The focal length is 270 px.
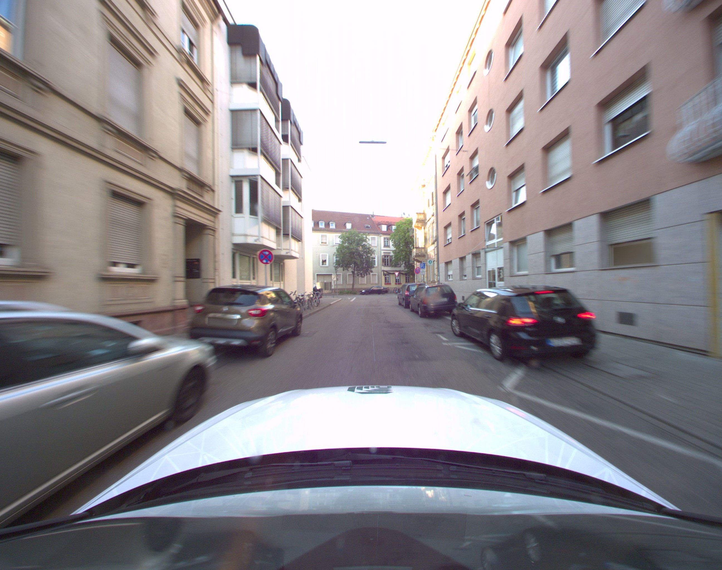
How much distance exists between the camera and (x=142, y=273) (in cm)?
723

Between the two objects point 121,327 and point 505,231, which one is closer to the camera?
point 121,327

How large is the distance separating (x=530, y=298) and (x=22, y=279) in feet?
31.4

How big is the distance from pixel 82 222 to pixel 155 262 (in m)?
2.03

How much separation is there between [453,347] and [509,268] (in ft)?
22.0

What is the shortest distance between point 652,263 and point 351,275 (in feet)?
161

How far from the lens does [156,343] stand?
8.58 ft

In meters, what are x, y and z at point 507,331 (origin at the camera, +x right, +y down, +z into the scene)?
(2.63, 0.88, 5.02)

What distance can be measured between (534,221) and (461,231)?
825 cm

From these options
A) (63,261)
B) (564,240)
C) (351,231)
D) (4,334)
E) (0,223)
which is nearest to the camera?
(4,334)

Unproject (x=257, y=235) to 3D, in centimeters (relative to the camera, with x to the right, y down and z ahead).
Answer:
(-488, -214, 1212)

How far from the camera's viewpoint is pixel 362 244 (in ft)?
145

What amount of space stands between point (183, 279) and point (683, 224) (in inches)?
480

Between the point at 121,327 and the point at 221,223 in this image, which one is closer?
the point at 121,327

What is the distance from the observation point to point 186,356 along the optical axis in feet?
10.2

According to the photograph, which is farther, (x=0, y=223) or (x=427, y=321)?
(x=427, y=321)

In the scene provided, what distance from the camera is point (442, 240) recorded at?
21.6m

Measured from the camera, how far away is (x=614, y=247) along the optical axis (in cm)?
697

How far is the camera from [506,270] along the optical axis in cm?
1156

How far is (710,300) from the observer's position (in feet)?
15.3

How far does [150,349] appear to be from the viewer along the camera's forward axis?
104 inches

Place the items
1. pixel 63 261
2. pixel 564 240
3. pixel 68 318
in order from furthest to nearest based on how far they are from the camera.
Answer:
pixel 564 240
pixel 63 261
pixel 68 318

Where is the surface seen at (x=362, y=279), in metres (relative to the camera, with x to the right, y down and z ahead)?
(-0.78, -0.80, 54.68)
